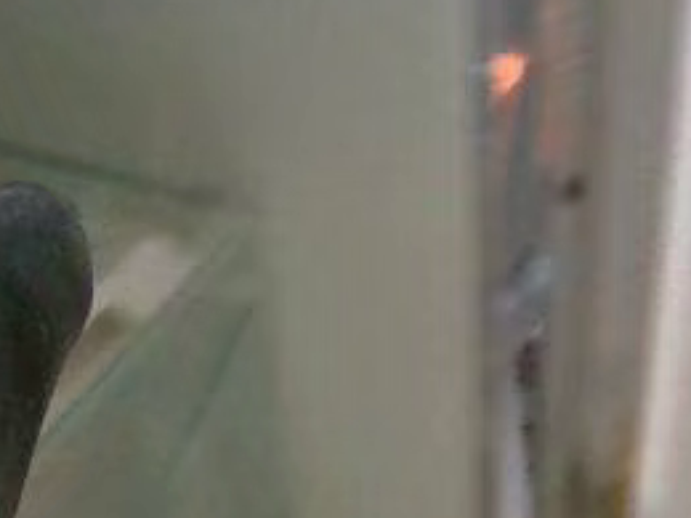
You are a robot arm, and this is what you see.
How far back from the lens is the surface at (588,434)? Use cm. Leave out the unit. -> 39.0
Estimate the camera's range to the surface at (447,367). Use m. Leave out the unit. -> 0.395
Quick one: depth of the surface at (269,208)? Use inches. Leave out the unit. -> 15.0
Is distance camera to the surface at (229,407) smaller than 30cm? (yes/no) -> No
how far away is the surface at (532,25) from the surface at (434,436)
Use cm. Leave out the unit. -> 17.8
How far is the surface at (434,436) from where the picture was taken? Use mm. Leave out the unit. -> 420
